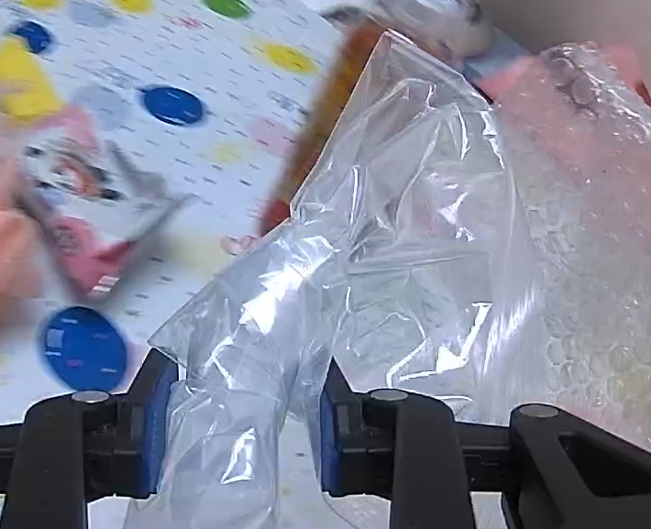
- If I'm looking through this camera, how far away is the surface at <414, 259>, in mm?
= 179
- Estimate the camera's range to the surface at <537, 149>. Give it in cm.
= 20.6
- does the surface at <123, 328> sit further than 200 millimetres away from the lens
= Yes.
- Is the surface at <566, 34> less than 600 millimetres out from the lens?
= No.
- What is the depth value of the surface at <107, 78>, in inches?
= 18.3
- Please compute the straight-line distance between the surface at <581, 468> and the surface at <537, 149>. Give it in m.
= 0.138
